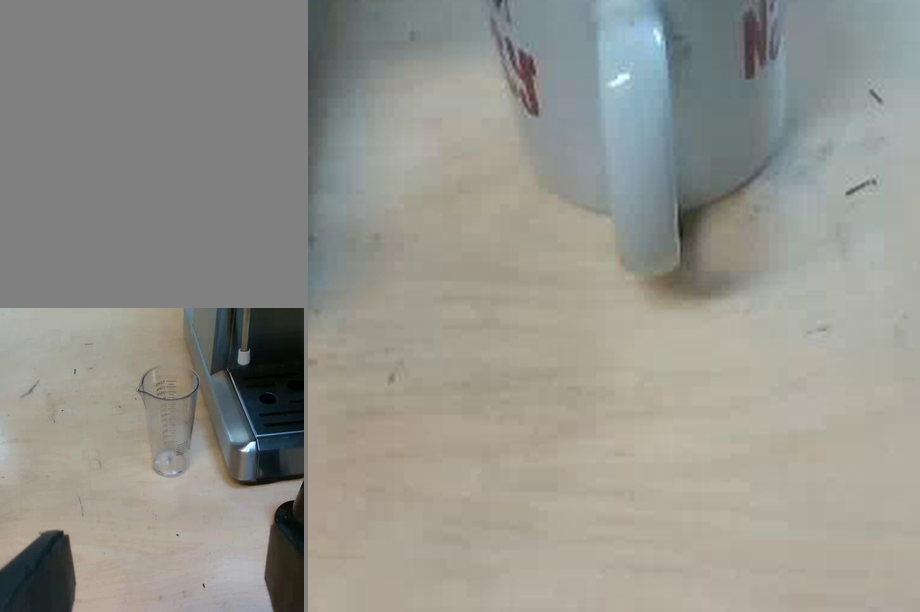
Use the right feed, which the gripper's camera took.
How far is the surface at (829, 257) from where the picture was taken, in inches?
approximately 15.8 in
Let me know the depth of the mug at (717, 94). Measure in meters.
approximately 0.389 m
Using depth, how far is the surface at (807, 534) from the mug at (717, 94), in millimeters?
approximately 119 mm
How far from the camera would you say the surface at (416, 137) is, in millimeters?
approximately 451 mm
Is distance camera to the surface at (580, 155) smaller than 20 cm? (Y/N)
N
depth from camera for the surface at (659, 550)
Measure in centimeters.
approximately 35.1 cm
